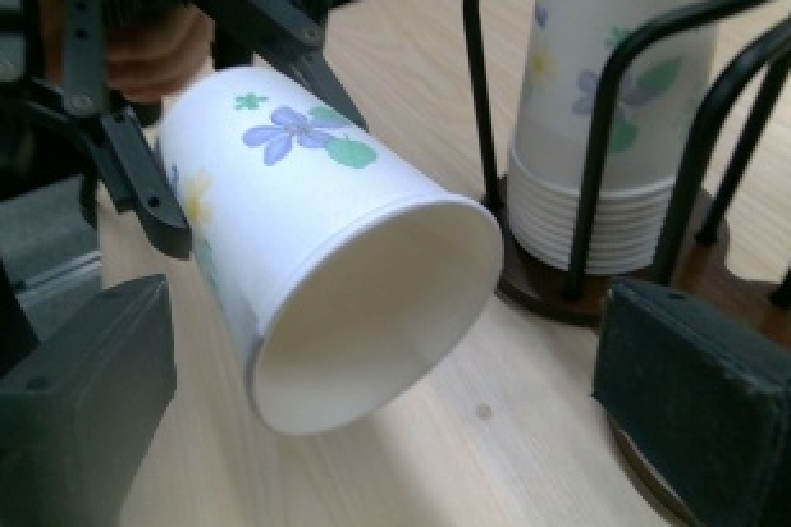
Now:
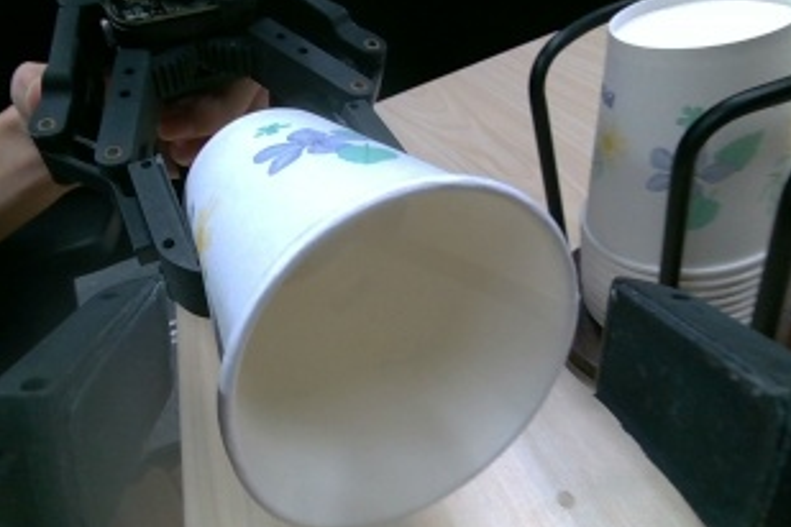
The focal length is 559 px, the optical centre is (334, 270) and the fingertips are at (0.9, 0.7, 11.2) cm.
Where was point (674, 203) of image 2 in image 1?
[597, 129]
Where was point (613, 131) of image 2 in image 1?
[543, 53]
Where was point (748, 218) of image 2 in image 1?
[663, 143]
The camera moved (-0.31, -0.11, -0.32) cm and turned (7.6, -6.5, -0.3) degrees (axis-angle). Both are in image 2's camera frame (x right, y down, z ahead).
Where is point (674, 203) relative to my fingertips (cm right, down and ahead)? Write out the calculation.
In image 1: (597, 129)
Lens distortion: small
With the camera's turn undone = (597, 129) rotated by (-7.6, 6.5, 0.3) degrees = (672, 201)
Disparity in x = 672 - 674 = -2 px, too small to triangulate
Estimated depth ~ 16.7 cm
Right of the camera = (x - centre x) * depth / focal length = (674 - 334) * 16.7 / 559 = 10.2 cm
Down from the camera = (y - centre y) * depth / focal length = (203 - 270) * 16.7 / 559 = -2.0 cm
From the fingertips = (right, down, depth) - fingertips = (10.2, -2.0, 16.7) - (0.9, 0.7, 11.2) = (9.3, -2.7, 5.5) cm
Between the fingers? no
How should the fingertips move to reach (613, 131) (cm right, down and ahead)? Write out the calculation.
In image 1: (543, 53)
Lens distortion: small
With the camera's turn undone = (543, 53) rotated by (-7.6, 6.5, 0.3) degrees = (609, 127)
Disparity in x = 609 - 613 = -4 px, too small to triangulate
Estimated depth ~ 19.3 cm
Right of the camera = (x - centre x) * depth / focal length = (613 - 334) * 19.3 / 559 = 9.6 cm
Down from the camera = (y - centre y) * depth / focal length = (131 - 270) * 19.3 / 559 = -4.8 cm
From the fingertips = (right, down, depth) - fingertips = (9.6, -4.8, 19.3) - (0.9, 0.7, 11.2) = (8.7, -5.5, 8.1) cm
Between the fingers? no
